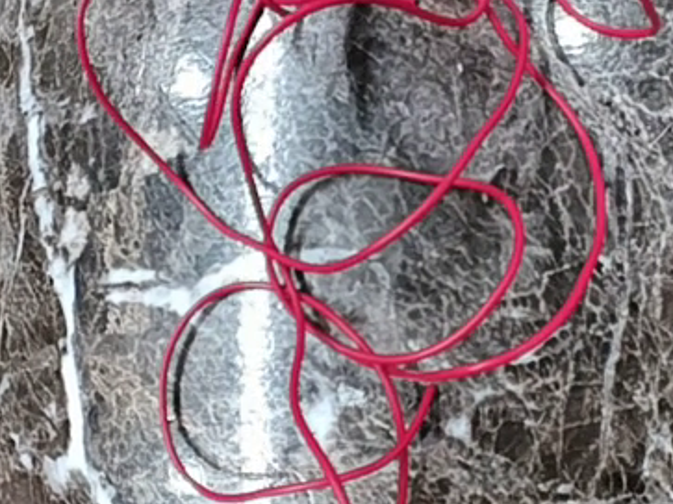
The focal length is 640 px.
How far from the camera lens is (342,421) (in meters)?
0.135

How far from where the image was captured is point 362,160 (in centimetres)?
14.2

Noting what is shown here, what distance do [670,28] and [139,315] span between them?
14.4 cm

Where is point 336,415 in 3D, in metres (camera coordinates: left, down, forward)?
(0.000, 0.036, 0.136)

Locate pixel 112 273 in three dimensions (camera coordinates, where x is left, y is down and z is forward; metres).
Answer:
(0.058, 0.005, 0.159)

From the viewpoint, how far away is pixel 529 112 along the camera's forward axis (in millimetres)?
132

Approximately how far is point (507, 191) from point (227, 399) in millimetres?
79

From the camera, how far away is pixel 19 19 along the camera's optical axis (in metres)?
0.185

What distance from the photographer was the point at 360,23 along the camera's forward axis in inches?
5.78

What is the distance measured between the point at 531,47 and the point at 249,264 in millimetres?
81

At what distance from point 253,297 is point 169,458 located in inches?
1.80

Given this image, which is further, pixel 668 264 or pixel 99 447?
pixel 99 447

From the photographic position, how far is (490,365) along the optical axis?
12.3cm

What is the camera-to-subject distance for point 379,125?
0.142 m

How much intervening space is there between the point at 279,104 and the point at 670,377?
0.354 feet

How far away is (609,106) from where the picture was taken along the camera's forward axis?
126mm

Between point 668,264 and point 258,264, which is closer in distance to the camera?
point 668,264

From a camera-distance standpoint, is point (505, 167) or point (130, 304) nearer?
point (505, 167)

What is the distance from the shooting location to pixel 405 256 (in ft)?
0.446

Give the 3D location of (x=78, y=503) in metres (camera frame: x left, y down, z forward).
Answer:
(0.071, 0.068, 0.154)

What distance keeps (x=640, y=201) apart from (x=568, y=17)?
0.149ft
